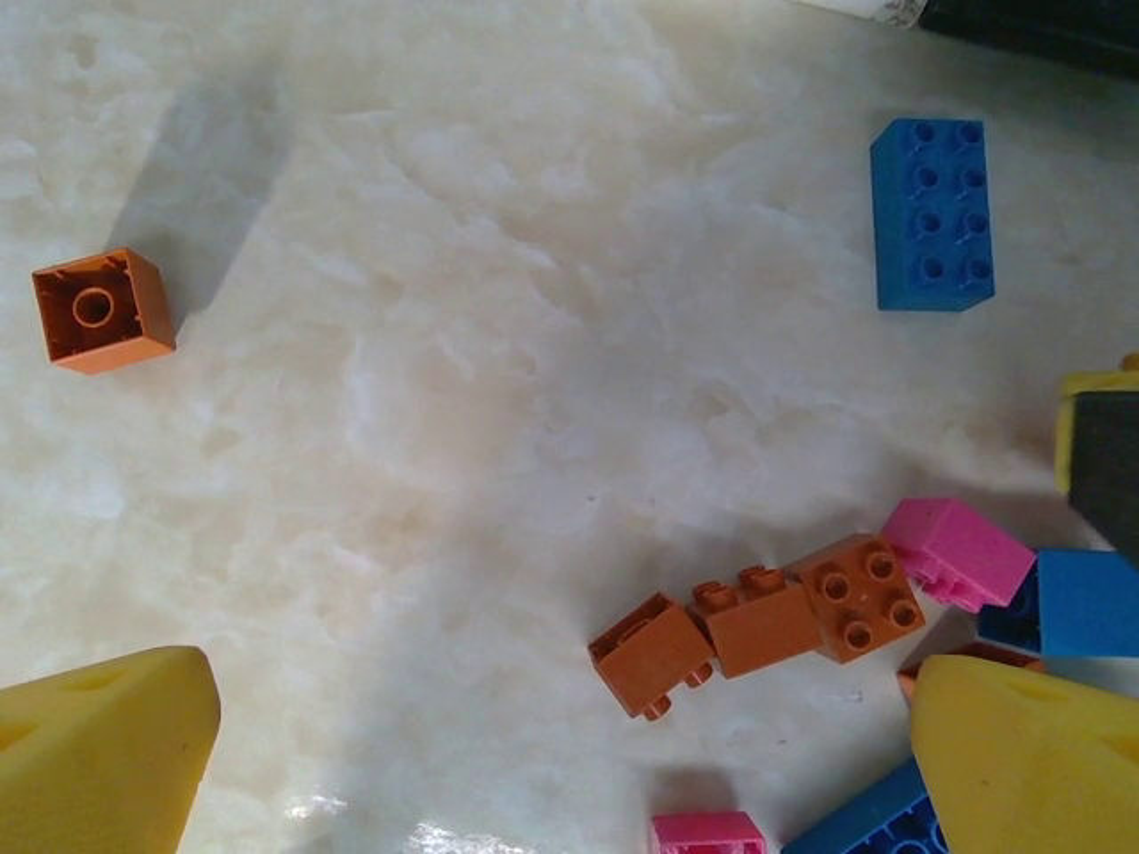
Q1. Tallying items from right to left across the image, does the orange-brown lego at x=104, y=312 get tallied before the pink brick at x=954, y=552?
A1. no

Q2. In Hebrew reading order, which of the blue brick at x=928, y=161 or the orange-brown lego at x=104, y=312 would be read first?
A2. the blue brick

